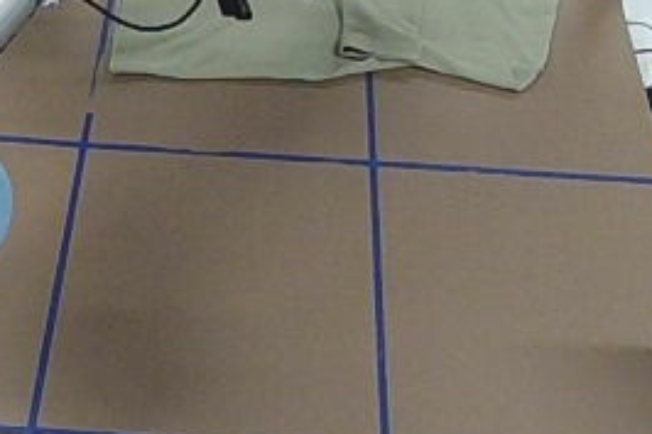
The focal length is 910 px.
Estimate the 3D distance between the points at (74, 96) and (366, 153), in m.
0.421
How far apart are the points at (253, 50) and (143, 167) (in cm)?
26.6
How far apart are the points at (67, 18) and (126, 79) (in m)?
0.158
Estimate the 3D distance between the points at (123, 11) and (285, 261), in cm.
49.5
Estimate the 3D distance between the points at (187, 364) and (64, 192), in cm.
29.5
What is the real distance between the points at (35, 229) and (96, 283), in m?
0.117
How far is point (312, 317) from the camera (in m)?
1.100
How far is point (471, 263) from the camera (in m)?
1.144
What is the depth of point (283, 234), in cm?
116.5
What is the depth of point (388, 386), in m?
1.052
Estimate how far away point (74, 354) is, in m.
1.070
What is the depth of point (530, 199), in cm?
119.8
